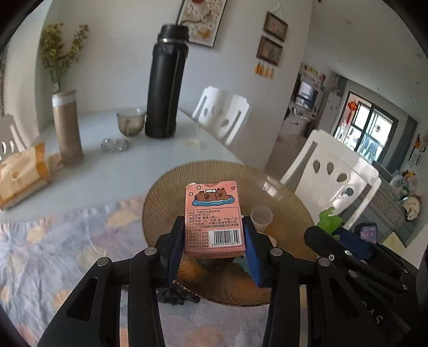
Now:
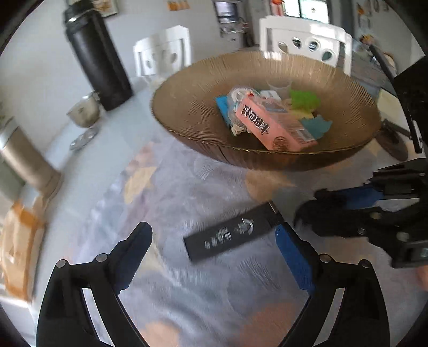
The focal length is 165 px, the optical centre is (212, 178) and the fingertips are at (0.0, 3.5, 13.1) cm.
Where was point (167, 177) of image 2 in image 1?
[136, 231]
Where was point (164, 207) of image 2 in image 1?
[123, 245]
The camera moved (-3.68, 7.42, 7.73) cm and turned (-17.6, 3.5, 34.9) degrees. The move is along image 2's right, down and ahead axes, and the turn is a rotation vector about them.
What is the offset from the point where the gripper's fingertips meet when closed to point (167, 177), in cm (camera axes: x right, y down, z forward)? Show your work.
In image 1: (136, 231)
Lens distortion: too large to triangulate
Depth by eye ≈ 18.4 cm
Right of the camera = (x − centre x) × depth ÷ focal length = (167 − 212) × 18.4 ÷ 165 = -5.0 cm
Down from the camera = (y − centre y) × depth ÷ focal length = (177 − 178) × 18.4 ÷ 165 = -0.1 cm
From the fingertips = (right, down, depth) − fingertips = (-5.0, -0.1, 18.4) − (0.0, 3.5, 13.1) = (-5.0, -3.6, 5.3) cm
Between the fingers? no
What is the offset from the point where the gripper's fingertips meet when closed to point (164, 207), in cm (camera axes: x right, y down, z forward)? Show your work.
In image 1: (123, 245)
Lens distortion: too large to triangulate
Depth by eye ≈ 16.1 cm
Right of the camera ≈ -4.9 cm
Down from the camera ≈ 2.9 cm
From the fingertips = (right, down, depth) − fingertips = (-4.9, 2.9, 16.1) − (0.0, 3.5, 13.1) = (-4.9, -0.6, 3.0) cm
Between the fingers? no
